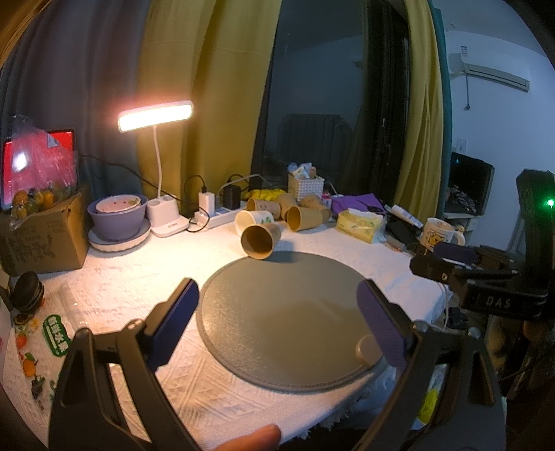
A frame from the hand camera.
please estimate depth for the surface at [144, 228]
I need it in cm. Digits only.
45.1

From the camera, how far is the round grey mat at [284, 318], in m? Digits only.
0.292

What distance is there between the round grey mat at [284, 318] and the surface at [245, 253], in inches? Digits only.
7.2

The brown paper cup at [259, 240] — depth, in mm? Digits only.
456

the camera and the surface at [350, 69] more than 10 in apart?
yes

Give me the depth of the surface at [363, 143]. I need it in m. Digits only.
1.159

